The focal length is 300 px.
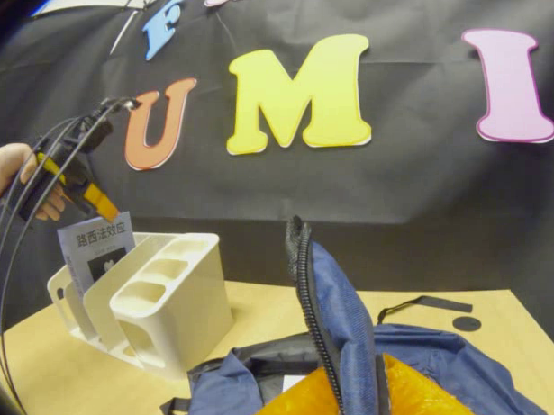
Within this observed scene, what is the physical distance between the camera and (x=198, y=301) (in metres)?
0.426

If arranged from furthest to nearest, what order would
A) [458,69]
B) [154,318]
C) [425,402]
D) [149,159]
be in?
[149,159] > [458,69] > [154,318] > [425,402]

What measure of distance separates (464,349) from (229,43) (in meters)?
0.956

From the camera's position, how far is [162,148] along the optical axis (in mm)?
831

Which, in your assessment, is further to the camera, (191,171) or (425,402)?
(191,171)

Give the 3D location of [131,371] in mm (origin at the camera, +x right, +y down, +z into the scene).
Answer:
(-274, 283, 380)

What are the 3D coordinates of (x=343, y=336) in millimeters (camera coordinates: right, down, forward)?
(26, 60, 110)

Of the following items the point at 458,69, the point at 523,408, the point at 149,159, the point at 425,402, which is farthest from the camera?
the point at 149,159

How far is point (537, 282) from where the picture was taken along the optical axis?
0.423 meters

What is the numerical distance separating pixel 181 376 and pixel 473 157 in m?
0.646

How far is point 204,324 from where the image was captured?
42.8 cm

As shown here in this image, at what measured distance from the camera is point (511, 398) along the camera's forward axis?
16.3 cm

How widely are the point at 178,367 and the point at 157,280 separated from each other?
155 mm

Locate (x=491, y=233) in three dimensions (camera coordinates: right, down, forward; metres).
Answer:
(0.414, 0.045, 0.466)

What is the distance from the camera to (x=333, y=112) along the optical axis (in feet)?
1.933

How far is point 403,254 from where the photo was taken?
553 millimetres

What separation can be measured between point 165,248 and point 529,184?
2.276ft

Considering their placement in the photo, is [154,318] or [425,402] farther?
[154,318]

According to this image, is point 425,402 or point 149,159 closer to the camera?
point 425,402

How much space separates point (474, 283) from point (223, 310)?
1.699 feet

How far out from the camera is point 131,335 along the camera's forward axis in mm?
366

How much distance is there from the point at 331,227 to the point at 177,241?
0.309 meters

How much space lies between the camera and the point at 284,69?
642 millimetres
